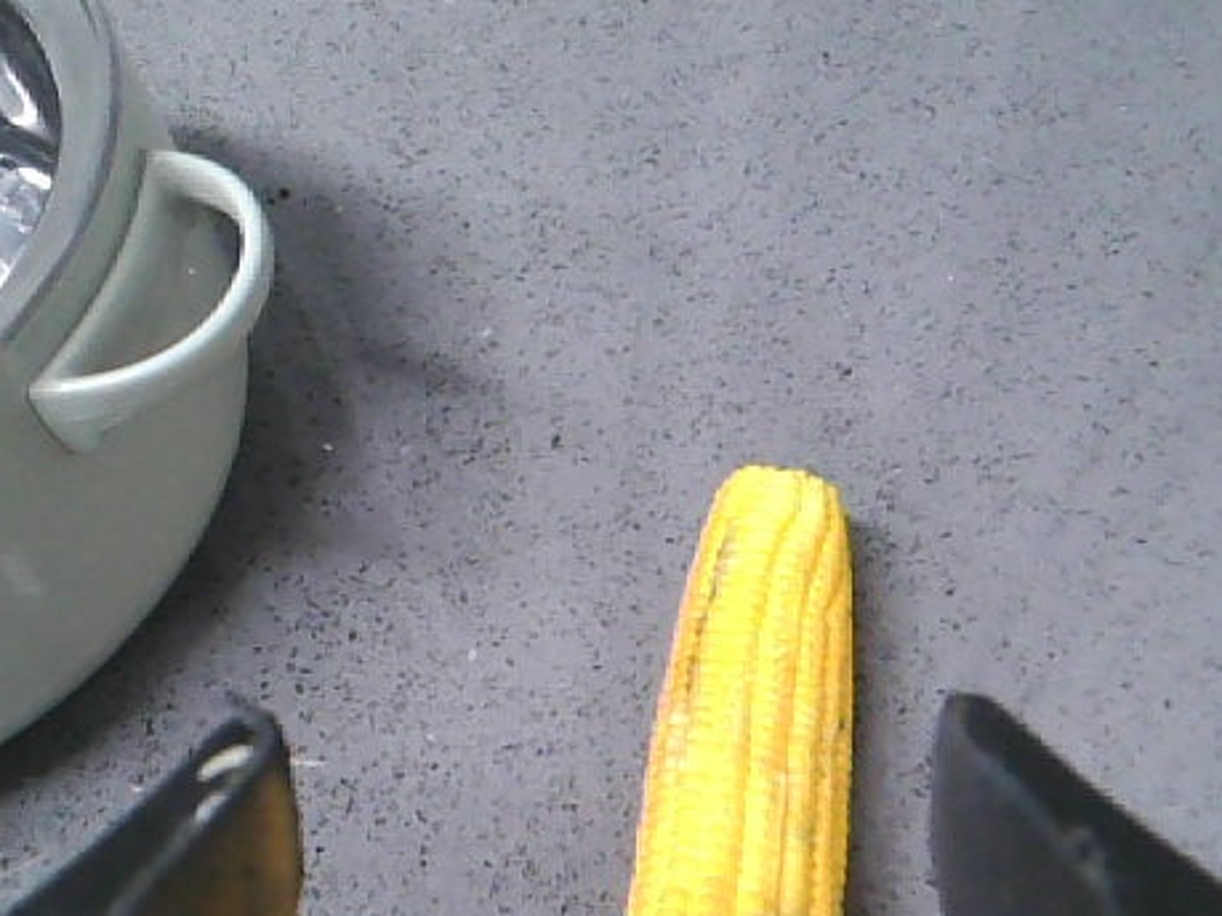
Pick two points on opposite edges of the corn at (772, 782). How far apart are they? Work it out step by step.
True span ≈ 4.8 cm
Edges: (648, 769), (847, 791)
Span in pixels = sqrt((847 - 648)^2 + (791 - 769)^2) = 200 px
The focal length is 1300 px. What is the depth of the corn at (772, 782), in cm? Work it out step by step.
Distance = focal length * true span / span in pixels = 1300 * 4.8 / 200 = 31.2 cm
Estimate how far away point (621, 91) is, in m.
0.51
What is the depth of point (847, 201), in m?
0.47
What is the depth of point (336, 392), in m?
0.43
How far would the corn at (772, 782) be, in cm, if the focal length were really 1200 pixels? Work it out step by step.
Distance = focal length * true span / span in pixels = 1200 * 4.8 / 200 = 28.8 cm
